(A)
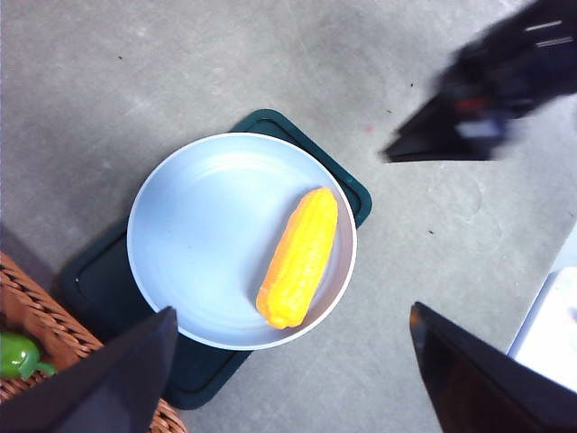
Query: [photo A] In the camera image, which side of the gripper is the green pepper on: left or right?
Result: Left.
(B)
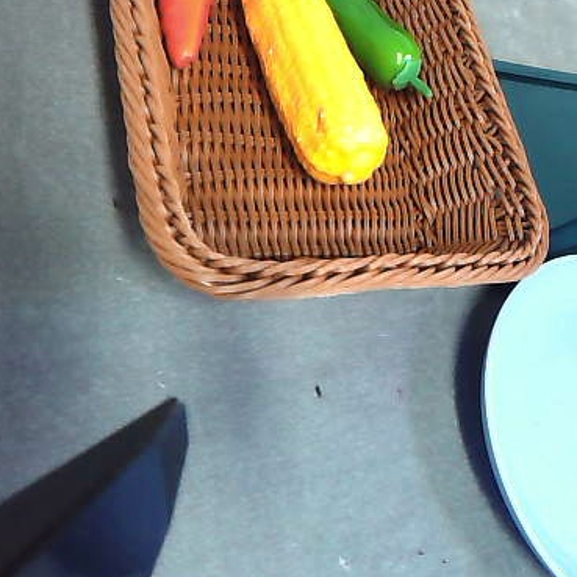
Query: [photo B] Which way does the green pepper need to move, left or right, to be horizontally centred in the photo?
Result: Left.
